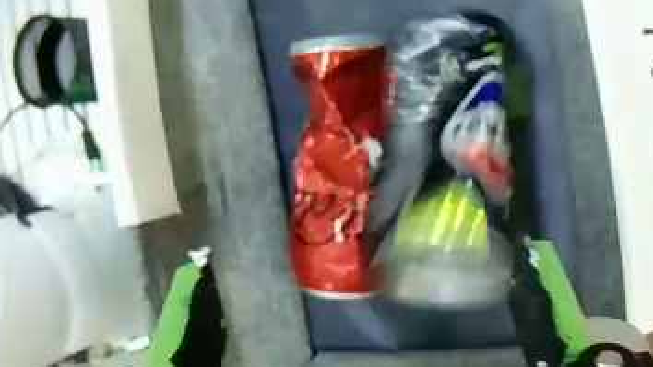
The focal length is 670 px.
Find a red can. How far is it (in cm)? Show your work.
Position in the image: (342, 71)
Opposite edges: (339, 37), (339, 297)
Size in pixels = 297 - 37 = 260 px
Actual size ≈ 12.6 cm
Distance from the camera = focal length · actual size / size in pixels = 670 · 12.6 / 260 = 32.5 cm
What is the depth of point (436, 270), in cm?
29.8
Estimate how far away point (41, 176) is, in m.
0.688
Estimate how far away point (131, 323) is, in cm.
48.6
